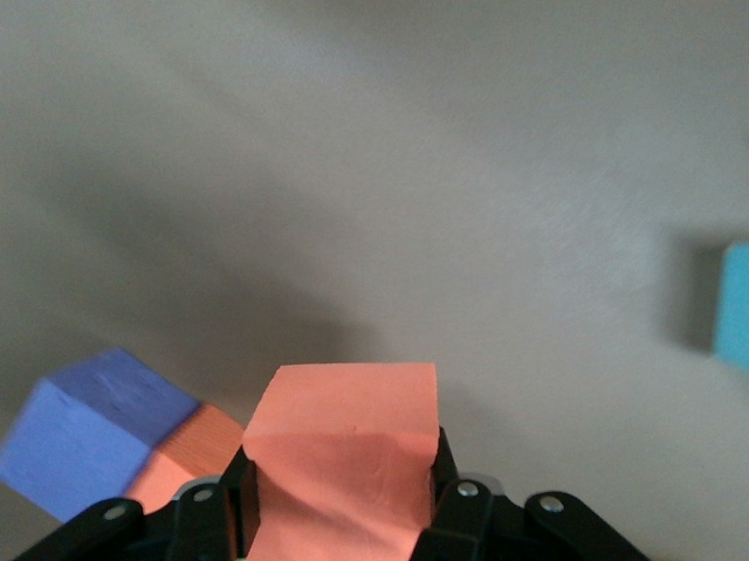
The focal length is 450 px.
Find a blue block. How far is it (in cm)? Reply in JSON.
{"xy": [732, 327], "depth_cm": 22.7}
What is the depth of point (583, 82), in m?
0.231
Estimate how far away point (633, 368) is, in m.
0.248
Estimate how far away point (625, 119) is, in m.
0.232
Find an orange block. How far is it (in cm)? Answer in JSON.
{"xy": [342, 437], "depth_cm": 12.4}
